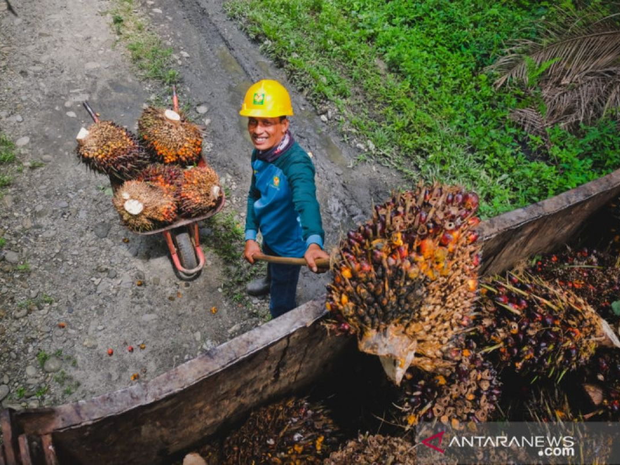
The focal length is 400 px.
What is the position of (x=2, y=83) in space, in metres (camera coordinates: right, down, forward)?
(-3.69, -1.78, 4.82)

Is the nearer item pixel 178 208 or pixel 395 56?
pixel 178 208

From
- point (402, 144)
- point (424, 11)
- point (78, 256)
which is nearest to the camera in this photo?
point (78, 256)

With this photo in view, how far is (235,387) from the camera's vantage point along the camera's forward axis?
2041 millimetres

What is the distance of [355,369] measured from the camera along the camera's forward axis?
102 inches

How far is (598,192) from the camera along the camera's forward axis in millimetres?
2985

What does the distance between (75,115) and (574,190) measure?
16.8ft

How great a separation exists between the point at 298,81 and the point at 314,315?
4.07m

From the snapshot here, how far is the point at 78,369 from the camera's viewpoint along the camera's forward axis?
10.1 ft

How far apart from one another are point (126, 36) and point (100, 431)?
5.50 metres

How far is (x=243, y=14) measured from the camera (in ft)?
19.8

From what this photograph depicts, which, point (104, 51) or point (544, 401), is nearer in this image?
point (544, 401)

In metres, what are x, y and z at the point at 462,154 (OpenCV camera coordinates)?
(1.81, -0.92, 4.75)

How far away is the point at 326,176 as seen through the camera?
4.56 m

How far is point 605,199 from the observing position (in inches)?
125

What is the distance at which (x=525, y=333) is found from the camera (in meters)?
2.43

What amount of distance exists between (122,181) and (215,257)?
1.08 meters

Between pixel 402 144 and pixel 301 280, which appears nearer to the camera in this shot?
pixel 301 280

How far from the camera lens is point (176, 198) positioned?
9.96ft

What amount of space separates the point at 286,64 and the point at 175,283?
11.2 ft

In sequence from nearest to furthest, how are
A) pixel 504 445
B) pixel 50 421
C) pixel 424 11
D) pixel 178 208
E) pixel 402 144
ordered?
pixel 50 421
pixel 504 445
pixel 178 208
pixel 402 144
pixel 424 11

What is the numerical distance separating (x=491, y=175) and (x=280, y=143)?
10.2 ft

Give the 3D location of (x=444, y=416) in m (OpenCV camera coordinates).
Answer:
(0.71, 0.98, 2.13)
